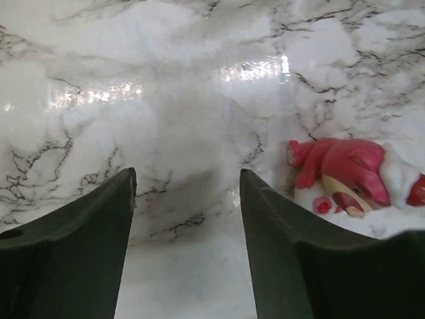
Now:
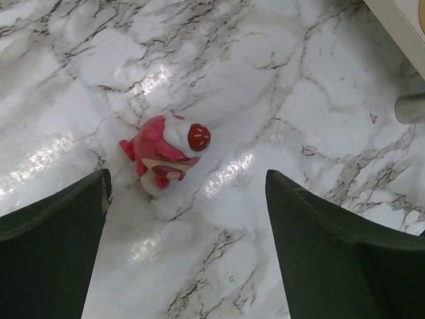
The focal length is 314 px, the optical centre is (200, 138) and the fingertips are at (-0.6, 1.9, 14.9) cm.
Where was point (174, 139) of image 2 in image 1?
[394, 180]
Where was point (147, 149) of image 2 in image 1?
[347, 171]
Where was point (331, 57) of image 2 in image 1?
out of view
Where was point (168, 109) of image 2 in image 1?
[349, 133]
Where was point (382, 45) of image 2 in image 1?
out of view
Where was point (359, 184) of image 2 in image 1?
out of view
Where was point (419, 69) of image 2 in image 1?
out of view
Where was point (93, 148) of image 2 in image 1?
[259, 133]
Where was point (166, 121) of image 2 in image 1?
[387, 155]
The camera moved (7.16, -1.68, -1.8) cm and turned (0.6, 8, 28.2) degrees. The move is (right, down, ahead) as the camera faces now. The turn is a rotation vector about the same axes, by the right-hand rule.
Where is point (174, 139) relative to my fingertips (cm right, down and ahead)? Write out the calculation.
In image 1: (394, 180)
Lens distortion: small
Without the rotation = (394, 180) rotated by (-0.6, -8, -28.2) degrees = (337, 100)
Parallax in x = 337 − 174 = 163 px
Pixels from centre = 337 − 200 = 137 px
Depth = (focal length × move right − pixels from centre × move ahead) / parallax = (314 × 7.16 − 137 × (-1.8)) / 163 = (2248.24 − (-246.6)) / 163 = 2494.84 / 163 = 15.3 cm
Right of the camera = (x − centre x) × depth / focal length = (174 − 200) × 15.3 / 314 = -1.3 cm
Down from the camera = (y − centre y) × depth / focal length = (139 − 138) × 15.3 / 314 = 0.0 cm
Offset = (right, down, depth) − fingertips = (-1.3, 0.0, 15.3) − (-0.6, 1.9, 14.9) = (-0.7, -1.9, 0.4) cm
Between the fingers? no
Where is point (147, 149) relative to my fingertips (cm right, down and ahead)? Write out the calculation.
In image 1: (347, 171)
Lens distortion: small
Without the rotation = (347, 171) rotated by (-0.6, -8, -28.2) degrees = (297, 113)
Parallax in x = 297 − 147 = 150 px
Pixels from centre = 297 − 200 = 97 px
Depth = (focal length × move right − pixels from centre × move ahead) / parallax = (314 × 7.16 − 97 × (-1.8)) / 150 = (2248.24 − (-174.6)) / 150 = 2422.84 / 150 = 16.2 cm
Right of the camera = (x − centre x) × depth / focal length = (147 − 200) × 16.2 / 314 = -2.7 cm
Down from the camera = (y − centre y) × depth / focal length = (149 − 138) × 16.2 / 314 = 0.6 cm
Offset = (right, down, depth) − fingertips = (-2.7, 0.6, 16.2) − (-0.6, 1.9, 14.9) = (-2.1, -1.3, 1.3) cm
Between the fingers? no
